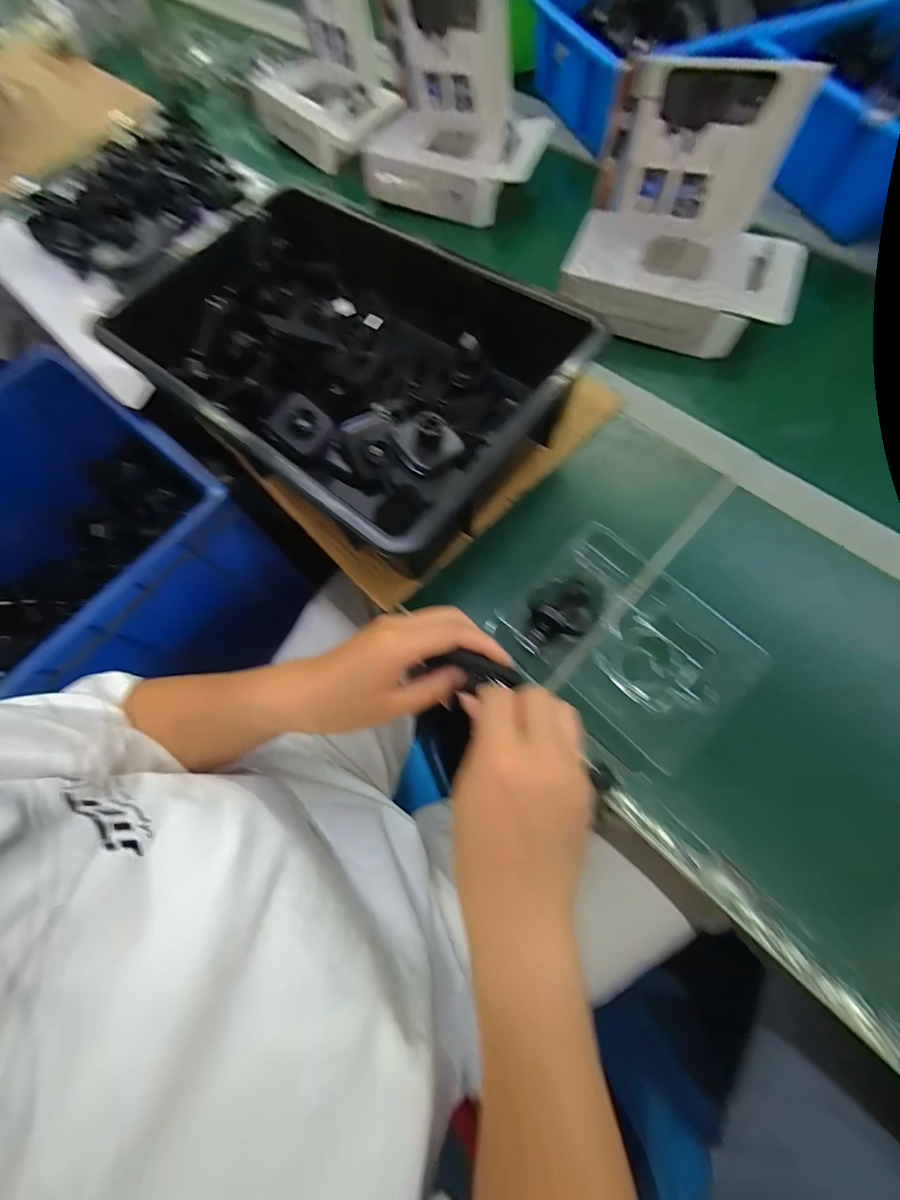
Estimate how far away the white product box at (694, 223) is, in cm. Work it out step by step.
Endpoints: (709, 58), (677, 354)
Physical size ≈ 28.5 cm
Size in the image = √((709 - 677)² + (354 - 58)²) = 298 px
Focal length ≈ 410 px
Depth = focal length · physical size / size in the image = 410 · 28.5 / 298 = 39.2 cm
